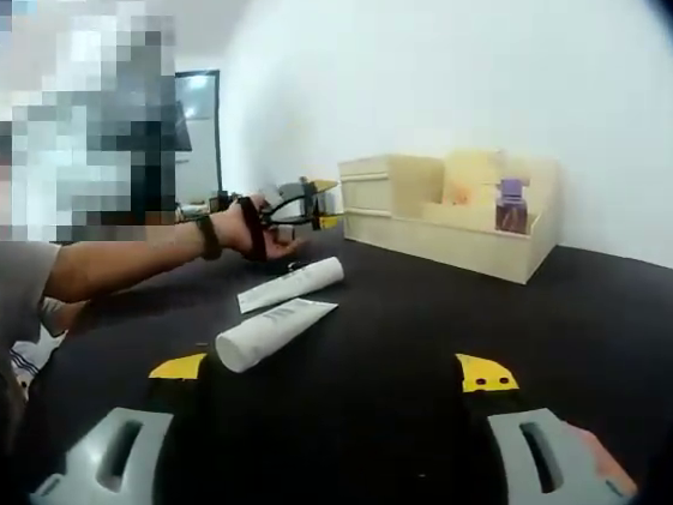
Query: Report the depth value at pixel column 445, row 402.
Result: Looks like 0.11 m.
Query: Report the depth value at pixel column 199, row 82.
Result: Looks like 1.97 m.
Query: Report the depth value at pixel column 245, row 274.
Result: Looks like 0.33 m.
Query: Report the depth value at pixel column 335, row 114.
Result: Looks like 0.75 m.
